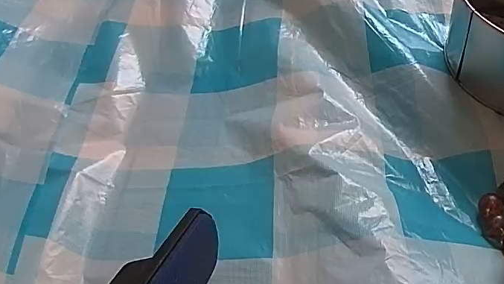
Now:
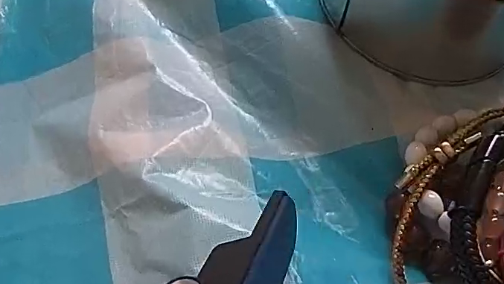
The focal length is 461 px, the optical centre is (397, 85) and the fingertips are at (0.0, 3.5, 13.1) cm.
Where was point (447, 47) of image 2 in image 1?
out of view
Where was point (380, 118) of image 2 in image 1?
[481, 141]
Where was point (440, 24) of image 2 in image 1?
out of view
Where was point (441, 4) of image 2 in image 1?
out of view
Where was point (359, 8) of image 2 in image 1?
[470, 63]
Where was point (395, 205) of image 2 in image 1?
[486, 203]
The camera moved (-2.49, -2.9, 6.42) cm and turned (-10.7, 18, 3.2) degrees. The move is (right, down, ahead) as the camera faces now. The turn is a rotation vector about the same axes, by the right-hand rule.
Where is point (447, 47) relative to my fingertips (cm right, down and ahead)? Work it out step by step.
Match in image 1: out of view, so can't triangulate
Depth by eye ≈ 17.2 cm
Right of the camera = (x − centre x) × depth / focal length = (447 − 397) × 17.2 / 461 = 1.9 cm
Down from the camera = (y − centre y) × depth / focal length = (47 − 85) × 17.2 / 461 = -1.4 cm
Offset = (right, down, depth) − fingertips = (1.9, -1.4, 17.2) − (0.0, 3.5, 13.1) = (1.9, -4.9, 4.1) cm
Between the fingers? no
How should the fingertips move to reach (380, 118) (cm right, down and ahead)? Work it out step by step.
Match in image 1: (481, 141)
Lens distortion: small
Corrected for the turn = (481, 141) rotated by (10.7, -18, -3.2) degrees = (335, 53)
Disparity in y = 53 − 118 = -65 px
Pixels from centre = 53 − 85 = -32 px
Depth = (focal length × move down − pixels from centre × move ahead) / disparity = (461 × (-2.9) − (-32) × 6.42) / (-65) = (-1336.9 − (-205.44)) / (-65) = -1131.46 / (-65) = 17.4 cm
Right of the camera = (x − centre x) × depth / focal length = (380 − 397) × 17.4 / 461 = -0.6 cm
Down from the camera = (y − centre y) × depth / focal length = (118 − 85) × 17.4 / 461 = 1.2 cm
Offset = (right, down, depth) − fingertips = (-0.6, 1.2, 17.4) − (0.0, 3.5, 13.1) = (-0.6, -2.3, 4.3) cm
Between the fingers? no
